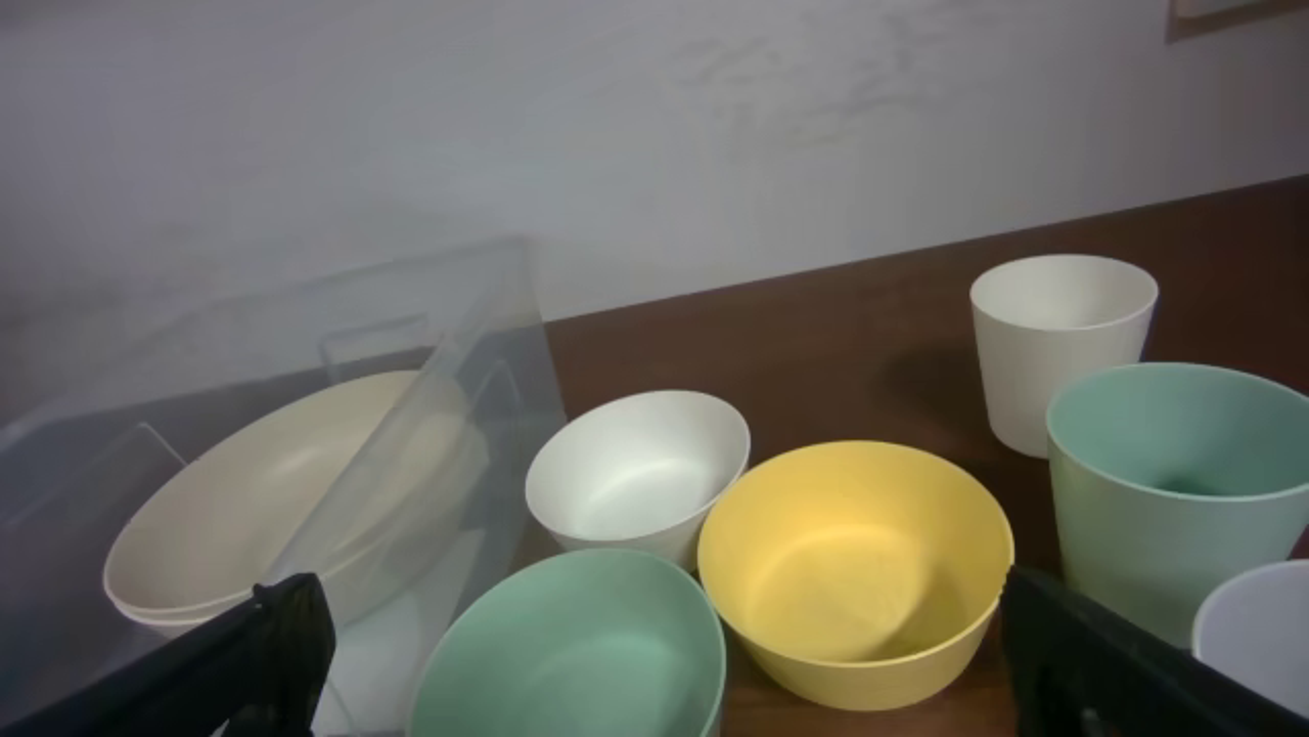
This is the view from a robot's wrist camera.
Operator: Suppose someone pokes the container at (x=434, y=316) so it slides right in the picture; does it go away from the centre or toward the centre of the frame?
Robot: toward the centre
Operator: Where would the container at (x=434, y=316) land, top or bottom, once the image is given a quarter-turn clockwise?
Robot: top
